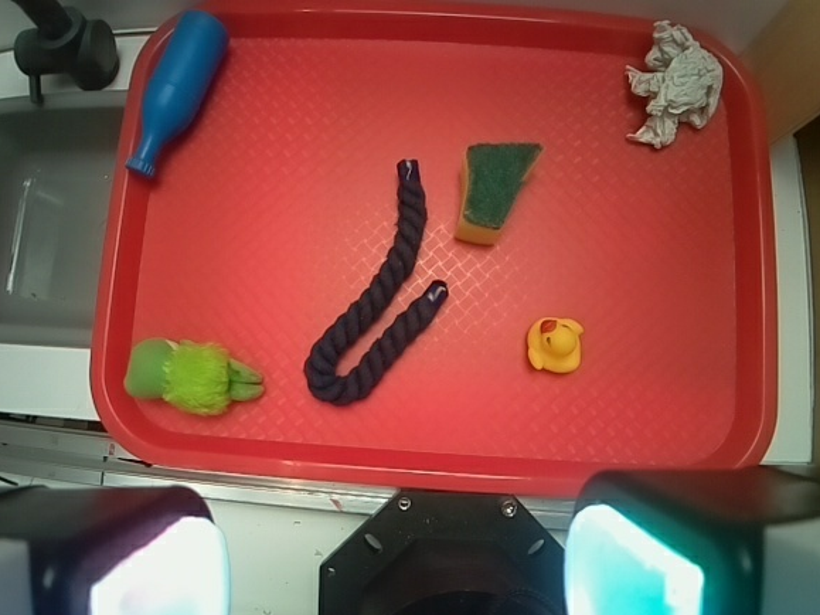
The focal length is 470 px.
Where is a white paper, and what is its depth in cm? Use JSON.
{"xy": [676, 85], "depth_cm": 26.6}
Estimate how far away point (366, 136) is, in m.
0.294
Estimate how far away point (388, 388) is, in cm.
27.6
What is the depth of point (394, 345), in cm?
27.1
